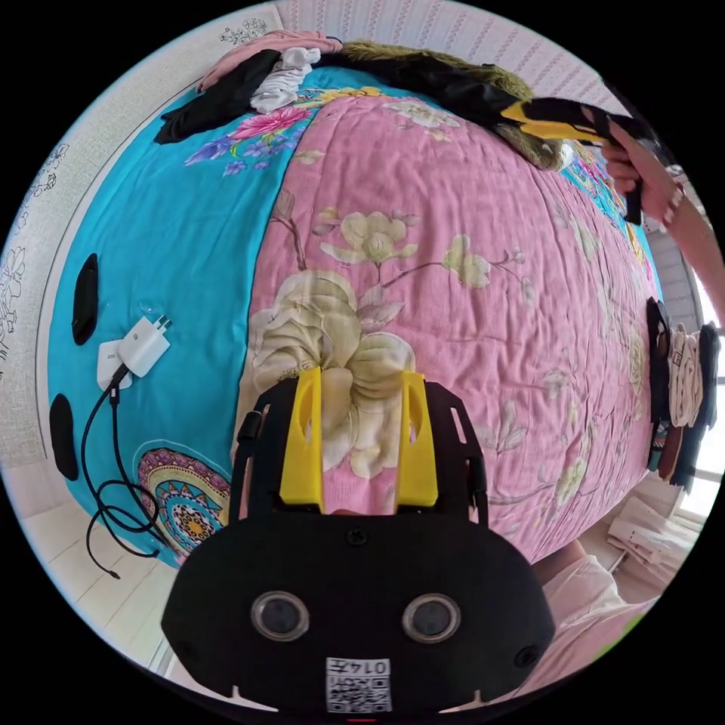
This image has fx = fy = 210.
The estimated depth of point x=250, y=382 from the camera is 6.5 inches.
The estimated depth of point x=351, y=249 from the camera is 6.8 inches.
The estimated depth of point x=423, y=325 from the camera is 7.0 inches.
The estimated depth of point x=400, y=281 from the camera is 7.0 inches.
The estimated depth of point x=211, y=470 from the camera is 6.1 inches.
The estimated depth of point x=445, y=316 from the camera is 7.1 inches.
